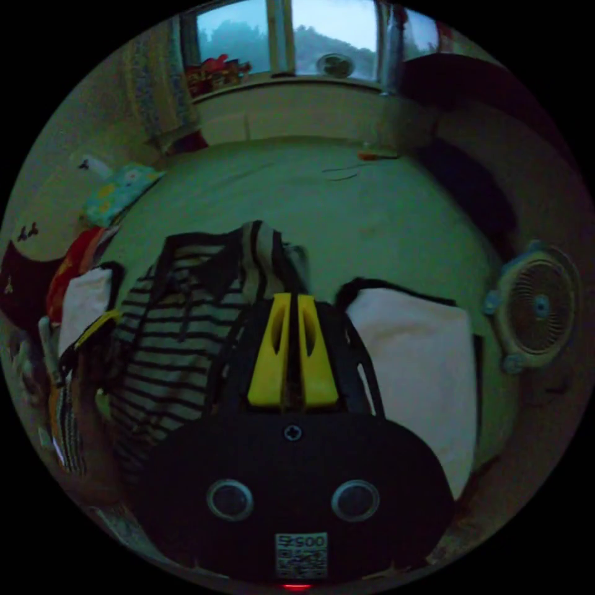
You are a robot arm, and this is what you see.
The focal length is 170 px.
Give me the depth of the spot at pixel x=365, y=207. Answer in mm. It's 563 mm away.
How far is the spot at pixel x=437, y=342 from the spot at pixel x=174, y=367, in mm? Around 578 mm.
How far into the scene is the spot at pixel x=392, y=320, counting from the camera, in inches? I'd say 10.8 in.
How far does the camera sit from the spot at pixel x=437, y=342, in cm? Depth: 28.5 cm.
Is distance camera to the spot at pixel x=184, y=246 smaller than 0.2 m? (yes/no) no
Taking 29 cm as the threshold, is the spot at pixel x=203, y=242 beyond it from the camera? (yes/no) yes
